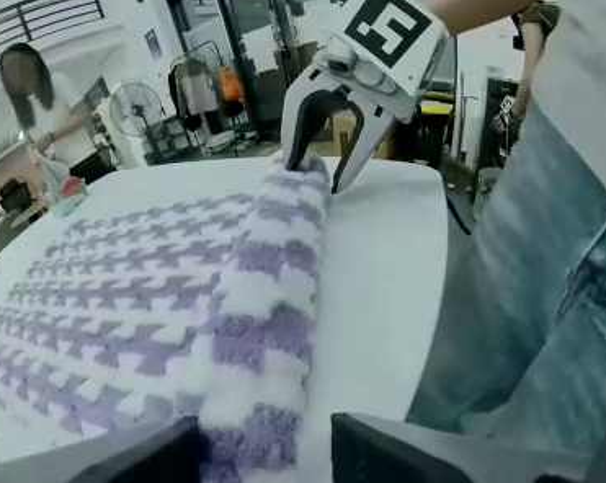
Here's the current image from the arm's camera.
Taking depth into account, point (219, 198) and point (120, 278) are 0.2 meters apart.
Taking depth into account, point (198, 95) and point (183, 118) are 0.4 meters apart.
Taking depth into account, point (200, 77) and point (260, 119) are 1.2 meters apart.
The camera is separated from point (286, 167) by 0.3 meters.
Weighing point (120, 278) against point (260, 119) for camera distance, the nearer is point (120, 278).
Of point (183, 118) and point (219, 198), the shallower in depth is point (219, 198).
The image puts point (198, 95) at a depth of 3.6 meters.
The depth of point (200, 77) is 3.4 meters.
